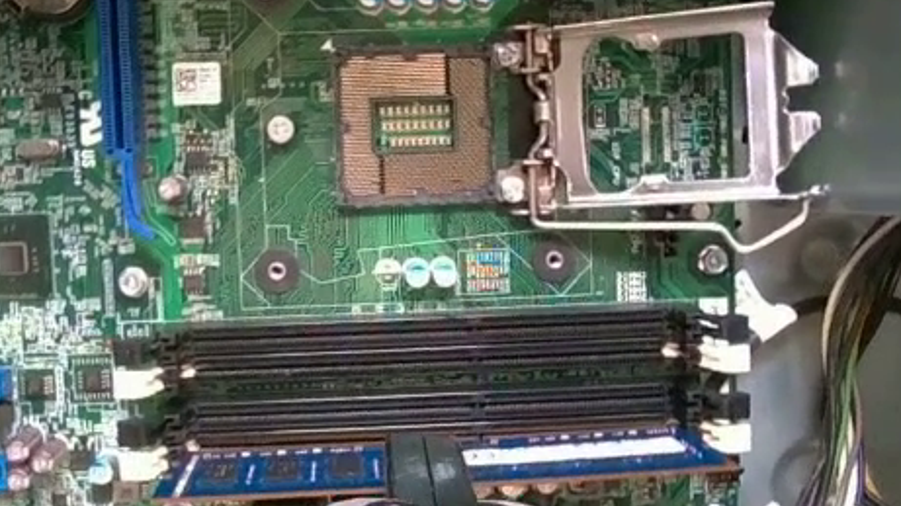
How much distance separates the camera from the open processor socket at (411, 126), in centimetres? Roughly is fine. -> 21 centimetres.
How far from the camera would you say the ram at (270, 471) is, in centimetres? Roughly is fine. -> 19 centimetres.
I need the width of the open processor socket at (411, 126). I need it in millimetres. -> 39 millimetres.
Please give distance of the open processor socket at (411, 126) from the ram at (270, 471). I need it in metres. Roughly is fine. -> 0.10 metres.
